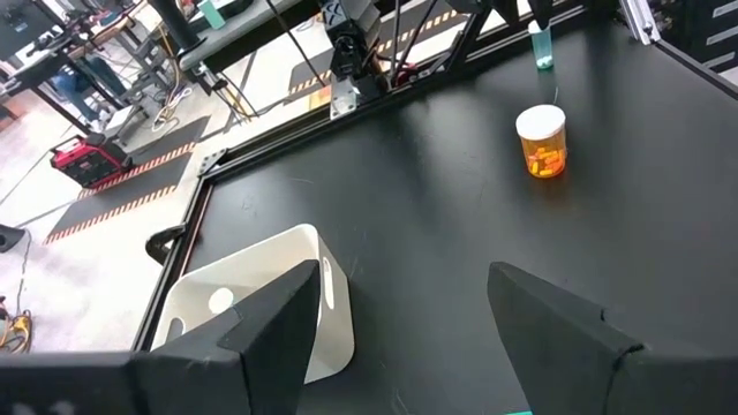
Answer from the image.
Would the gripper have to move left or right to meet the white cap at [539, 122]?
(A) right
(B) left
Answer:
(A) right
To aim straight at the white cap at [539, 122], how far up or down in the tool frame should the gripper travel?
Answer:
1.1cm up.
Camera-to-white cap at [539, 122] range?
(A) 25.4cm
(B) 37.3cm
(C) 54.9cm
Answer:
(B) 37.3cm
